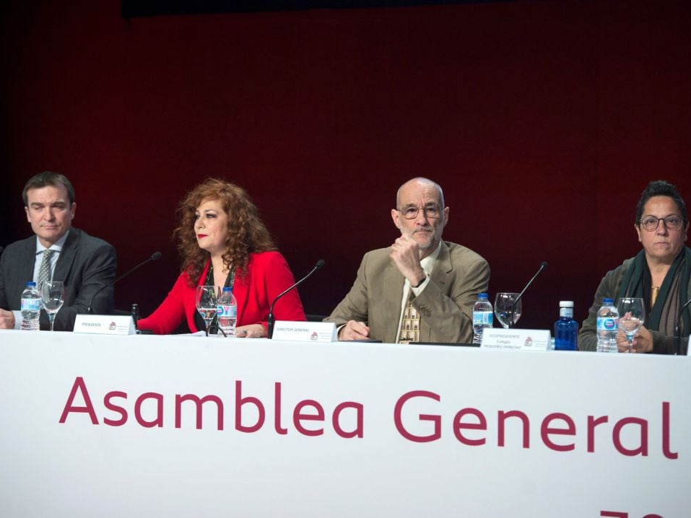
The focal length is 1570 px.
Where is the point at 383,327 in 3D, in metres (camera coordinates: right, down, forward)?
(0.14, 0.26, 5.96)

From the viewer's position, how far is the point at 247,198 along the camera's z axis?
6.52 metres

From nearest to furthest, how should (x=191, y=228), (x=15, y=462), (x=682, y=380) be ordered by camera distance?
1. (x=682, y=380)
2. (x=15, y=462)
3. (x=191, y=228)

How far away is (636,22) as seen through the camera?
8218 mm

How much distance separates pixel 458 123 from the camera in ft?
28.8

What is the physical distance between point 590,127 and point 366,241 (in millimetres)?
1555

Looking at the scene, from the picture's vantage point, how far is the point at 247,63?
367 inches

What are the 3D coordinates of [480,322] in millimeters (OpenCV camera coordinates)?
(442, 207, 5131)

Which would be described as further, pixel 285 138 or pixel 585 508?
pixel 285 138

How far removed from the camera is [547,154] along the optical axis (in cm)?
858

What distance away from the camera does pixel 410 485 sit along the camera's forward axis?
384 centimetres

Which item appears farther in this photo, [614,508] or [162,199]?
[162,199]

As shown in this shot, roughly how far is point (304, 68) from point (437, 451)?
5618mm

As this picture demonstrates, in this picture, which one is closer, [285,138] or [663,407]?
[663,407]

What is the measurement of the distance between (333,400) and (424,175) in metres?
5.06

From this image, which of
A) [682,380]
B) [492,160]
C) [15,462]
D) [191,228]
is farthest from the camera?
[492,160]

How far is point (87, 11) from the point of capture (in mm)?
9579

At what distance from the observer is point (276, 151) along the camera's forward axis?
9.33 m

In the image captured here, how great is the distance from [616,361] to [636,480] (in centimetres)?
27

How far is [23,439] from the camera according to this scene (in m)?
4.34

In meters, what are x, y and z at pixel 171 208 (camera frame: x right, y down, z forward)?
(-1.07, -0.31, 9.64)

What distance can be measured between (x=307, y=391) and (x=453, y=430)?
1.37ft

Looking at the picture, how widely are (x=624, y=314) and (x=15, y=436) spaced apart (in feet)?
5.68
